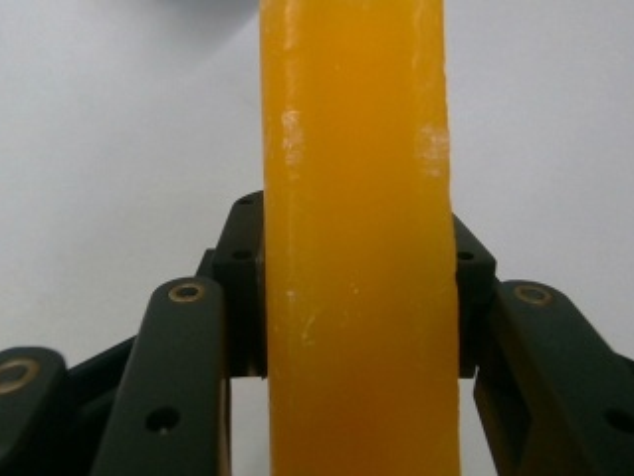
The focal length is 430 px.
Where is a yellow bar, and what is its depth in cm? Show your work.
Location: (361, 246)
Endpoints: (265, 239), (451, 236)
Apparent size = sqrt((451 - 265)**2 + (239 - 236)**2) = 186 px
True size ~ 3.4 cm
Distance from the camera = focal length * true size / apparent size = 430 * 3.4 / 186 = 7.9 cm
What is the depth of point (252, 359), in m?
0.09
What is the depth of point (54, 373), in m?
0.06
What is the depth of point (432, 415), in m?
0.07
